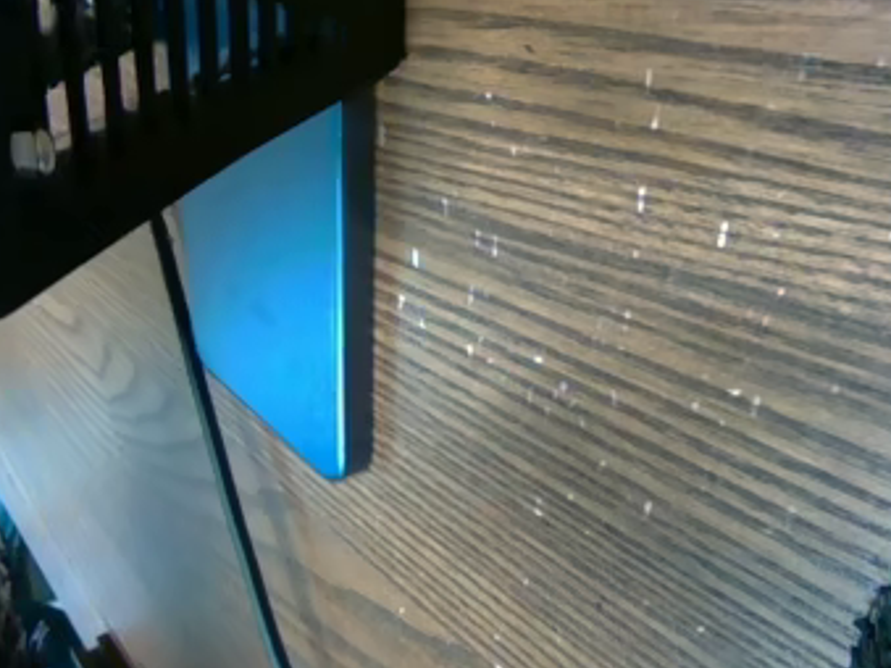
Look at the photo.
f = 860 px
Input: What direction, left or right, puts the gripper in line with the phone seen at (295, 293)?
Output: Left
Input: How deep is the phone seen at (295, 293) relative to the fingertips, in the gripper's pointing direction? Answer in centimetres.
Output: 9.4 cm
